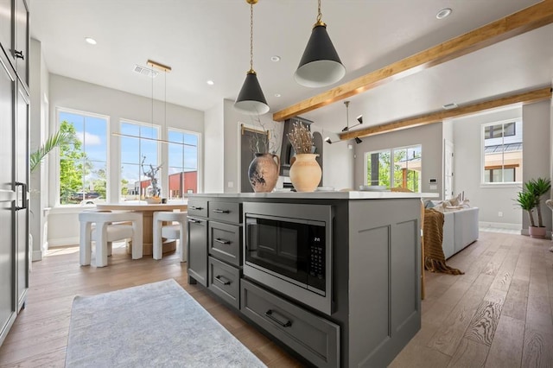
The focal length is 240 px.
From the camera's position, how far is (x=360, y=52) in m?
3.64

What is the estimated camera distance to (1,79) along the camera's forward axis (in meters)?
1.42

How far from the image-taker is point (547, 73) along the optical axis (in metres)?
4.25

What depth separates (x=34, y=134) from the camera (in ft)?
11.4

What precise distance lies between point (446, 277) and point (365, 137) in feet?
22.4

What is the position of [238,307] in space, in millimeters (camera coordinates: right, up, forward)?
(-266, -853, 1696)

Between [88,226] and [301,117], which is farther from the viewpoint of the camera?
[301,117]

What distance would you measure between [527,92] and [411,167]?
318 cm

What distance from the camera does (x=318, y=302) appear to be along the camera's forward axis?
113cm

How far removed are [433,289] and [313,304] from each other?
184 centimetres

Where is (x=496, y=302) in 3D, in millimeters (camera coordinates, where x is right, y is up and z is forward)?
(1825, -986, 2033)

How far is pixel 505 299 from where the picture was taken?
6.88 ft

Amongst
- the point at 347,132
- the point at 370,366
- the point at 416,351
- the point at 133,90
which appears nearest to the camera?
the point at 370,366

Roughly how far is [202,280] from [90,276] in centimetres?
150

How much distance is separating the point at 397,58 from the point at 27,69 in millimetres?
4433

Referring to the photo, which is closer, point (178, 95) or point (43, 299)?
point (43, 299)

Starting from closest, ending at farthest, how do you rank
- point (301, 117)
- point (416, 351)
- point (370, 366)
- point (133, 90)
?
point (370, 366), point (416, 351), point (133, 90), point (301, 117)

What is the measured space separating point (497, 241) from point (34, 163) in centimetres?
767

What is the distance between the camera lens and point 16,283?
1.66 metres

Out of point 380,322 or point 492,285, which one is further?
point 492,285

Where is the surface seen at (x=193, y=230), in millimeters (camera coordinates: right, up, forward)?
(-801, -444, 2354)

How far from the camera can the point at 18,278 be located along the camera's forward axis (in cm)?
171

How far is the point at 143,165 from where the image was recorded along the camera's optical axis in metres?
5.13
